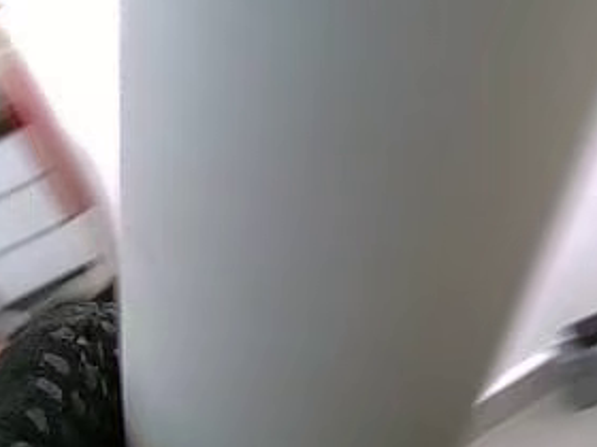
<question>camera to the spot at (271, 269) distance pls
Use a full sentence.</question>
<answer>The spot at (271, 269) is at a depth of 6 centimetres.</answer>
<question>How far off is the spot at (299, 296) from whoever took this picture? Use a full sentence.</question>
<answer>The range from the camera to the spot at (299, 296) is 6 centimetres.</answer>
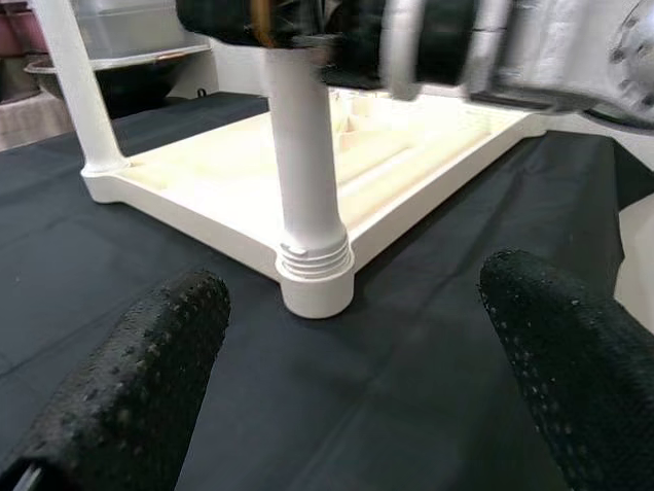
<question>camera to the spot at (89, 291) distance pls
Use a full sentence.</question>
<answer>The spot at (89, 291) is at a depth of 32 centimetres.</answer>
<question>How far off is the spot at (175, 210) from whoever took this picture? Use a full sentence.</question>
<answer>The range from the camera to the spot at (175, 210) is 38 centimetres.</answer>
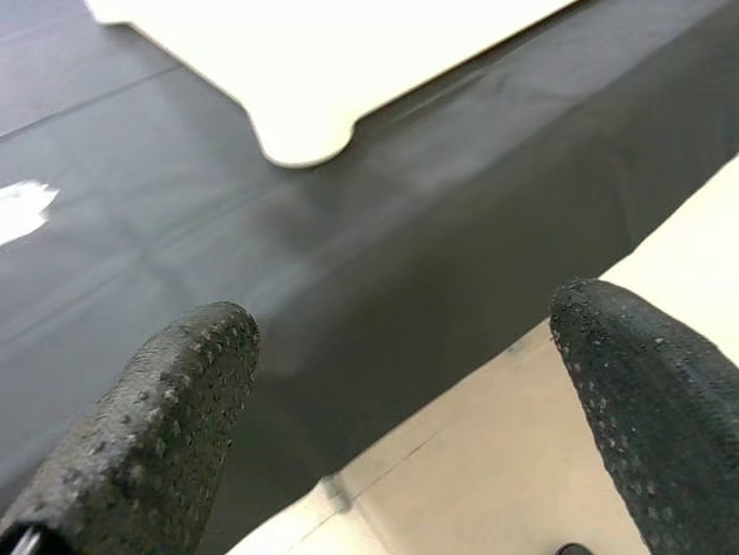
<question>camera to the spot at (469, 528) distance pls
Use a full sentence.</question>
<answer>The spot at (469, 528) is at a depth of 77 centimetres.</answer>
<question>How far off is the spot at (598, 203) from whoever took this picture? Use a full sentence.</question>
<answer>The range from the camera to the spot at (598, 203) is 25 centimetres.</answer>
